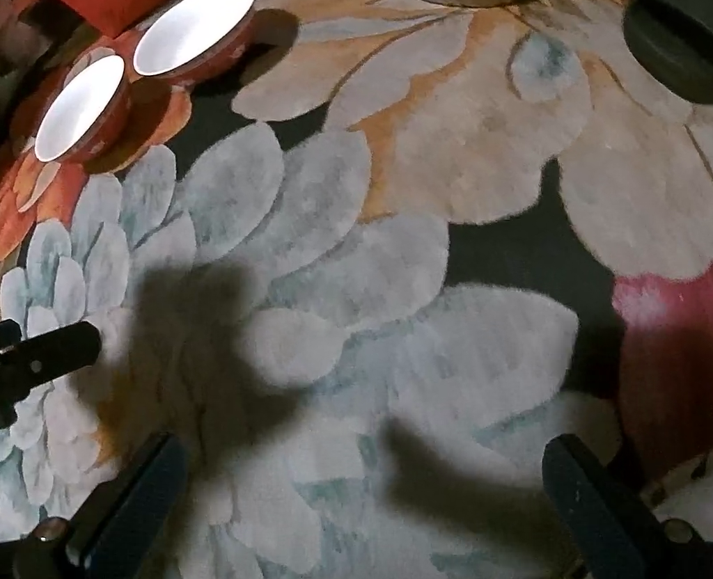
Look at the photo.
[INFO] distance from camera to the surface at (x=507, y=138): 8.8 inches
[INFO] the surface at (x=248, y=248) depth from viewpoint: 9.6 inches
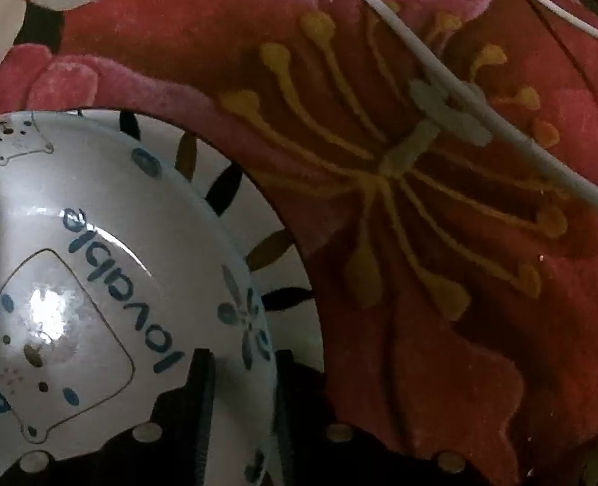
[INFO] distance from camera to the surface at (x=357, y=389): 5.6 inches
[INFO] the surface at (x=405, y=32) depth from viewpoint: 5.8 inches
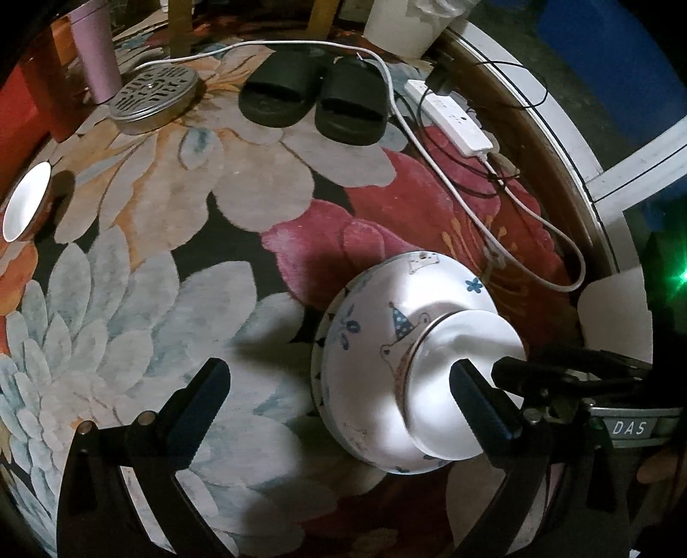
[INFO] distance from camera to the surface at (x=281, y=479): 7.3 inches
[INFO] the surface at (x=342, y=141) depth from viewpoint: 11.6 inches
